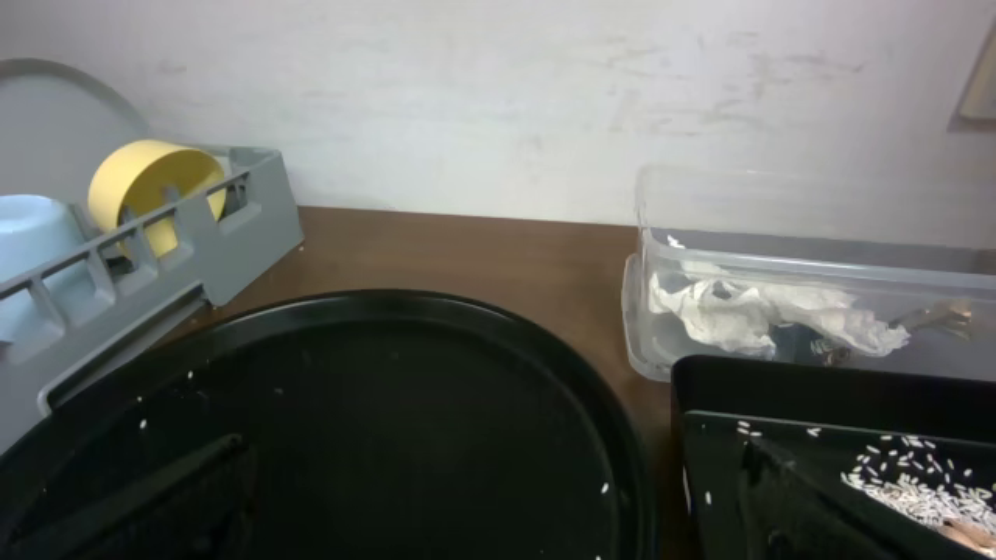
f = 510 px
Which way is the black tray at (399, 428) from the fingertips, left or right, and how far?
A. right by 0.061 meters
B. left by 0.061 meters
B
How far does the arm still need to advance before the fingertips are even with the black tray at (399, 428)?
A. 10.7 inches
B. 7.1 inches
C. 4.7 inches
B
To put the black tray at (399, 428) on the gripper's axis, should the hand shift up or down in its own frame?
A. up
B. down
B
